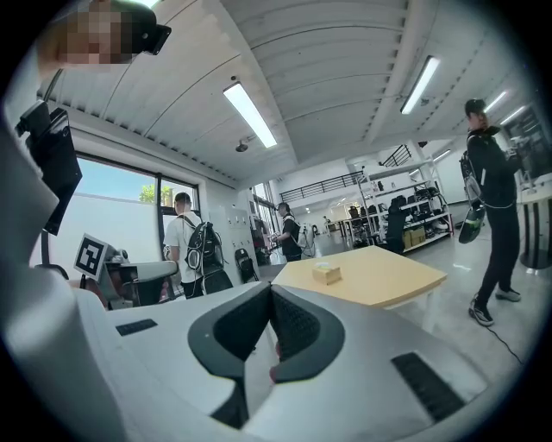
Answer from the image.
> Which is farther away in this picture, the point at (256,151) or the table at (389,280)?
the point at (256,151)
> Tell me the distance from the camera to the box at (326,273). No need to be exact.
around 0.7 meters
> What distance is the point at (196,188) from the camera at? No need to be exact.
around 2.7 meters
